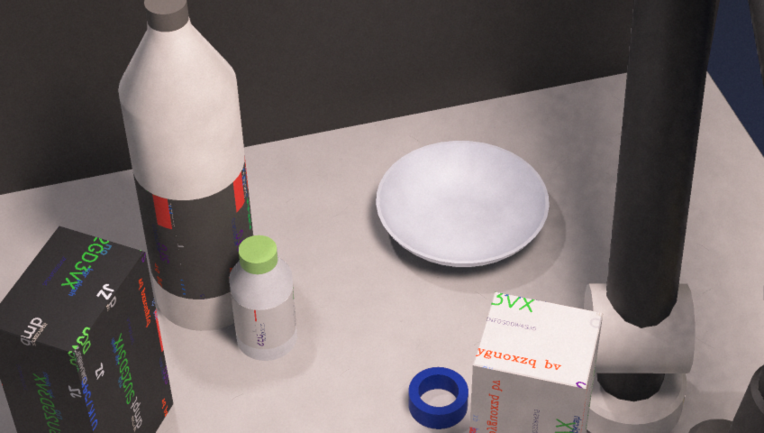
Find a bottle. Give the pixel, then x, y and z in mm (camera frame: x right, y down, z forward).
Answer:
[186,166], at (-146, -37, 1122)

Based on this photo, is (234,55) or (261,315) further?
(234,55)

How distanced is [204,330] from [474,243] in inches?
9.79

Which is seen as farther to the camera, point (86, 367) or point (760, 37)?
point (86, 367)

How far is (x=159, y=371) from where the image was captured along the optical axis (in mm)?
1160

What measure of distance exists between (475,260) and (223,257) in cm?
22.8

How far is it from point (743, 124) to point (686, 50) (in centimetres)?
142.2

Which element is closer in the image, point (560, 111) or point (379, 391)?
point (379, 391)

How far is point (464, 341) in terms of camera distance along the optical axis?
1.25 metres

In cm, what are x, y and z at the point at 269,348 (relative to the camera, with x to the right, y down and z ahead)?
(-9.1, 10.8, 122.4)

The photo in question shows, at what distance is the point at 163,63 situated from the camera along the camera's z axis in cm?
107.8

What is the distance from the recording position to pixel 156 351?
1143 millimetres

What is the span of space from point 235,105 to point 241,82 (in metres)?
0.24

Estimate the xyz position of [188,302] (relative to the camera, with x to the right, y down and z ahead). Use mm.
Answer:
(-159, 71, 1234)

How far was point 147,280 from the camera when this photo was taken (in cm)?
109.2

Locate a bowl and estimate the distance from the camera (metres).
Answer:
(462,203), 1.353 metres

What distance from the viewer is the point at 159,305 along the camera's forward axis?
1271 millimetres

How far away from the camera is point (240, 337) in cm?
122.9

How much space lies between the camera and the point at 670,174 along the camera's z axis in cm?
102.4
